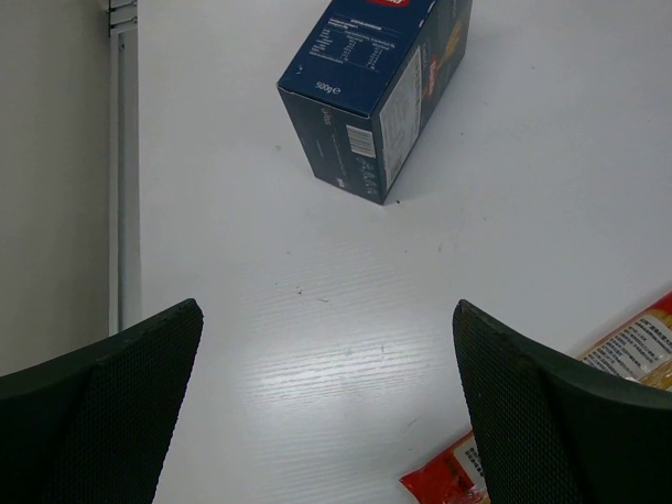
the point at (204, 244) vs the point at (530, 417) farther = The point at (204, 244)
the point at (38, 161) depth estimate = 0.405 m
straight-line distance the point at (10, 352) to the pale metal rail near (120, 154) = 0.242 m
the pale metal rail near (120, 154) distance to camera = 0.487 m
